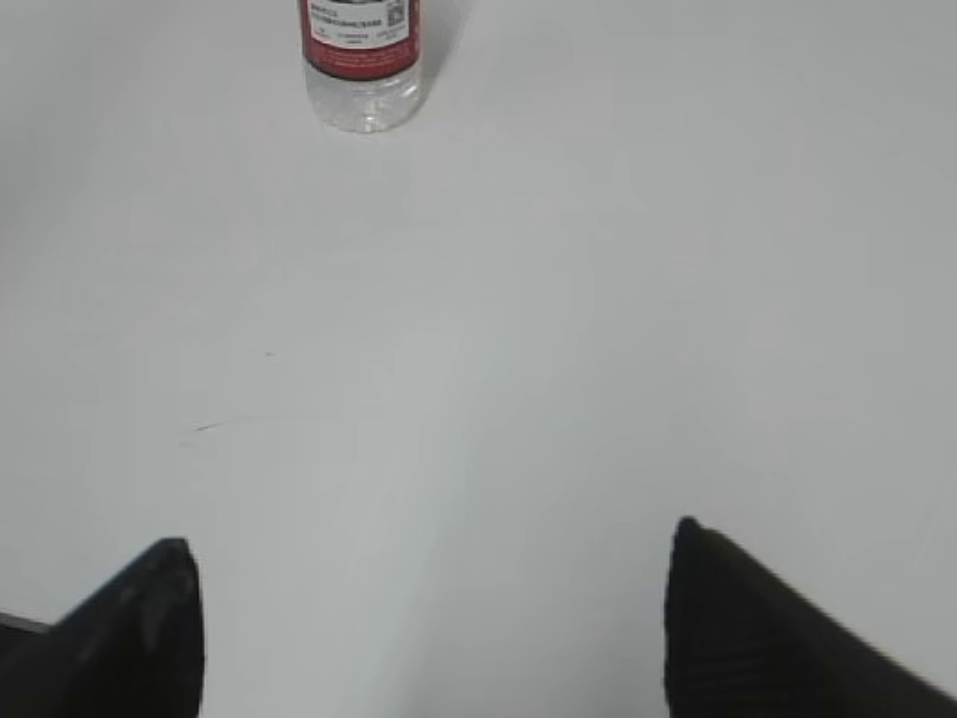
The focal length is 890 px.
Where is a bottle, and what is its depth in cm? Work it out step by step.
Position in the image: (360, 44)
Edge pixels: (306, 66), (418, 64)
Size in the image = sqrt((418 - 306)^2 + (66 - 64)^2) = 112 px
Real size: about 5.9 cm
Distance from the camera = focal length * real size / size in the image = 890 * 5.9 / 112 = 46.9 cm
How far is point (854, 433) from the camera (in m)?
0.388
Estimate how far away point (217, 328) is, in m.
0.414
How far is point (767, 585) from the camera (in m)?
0.098
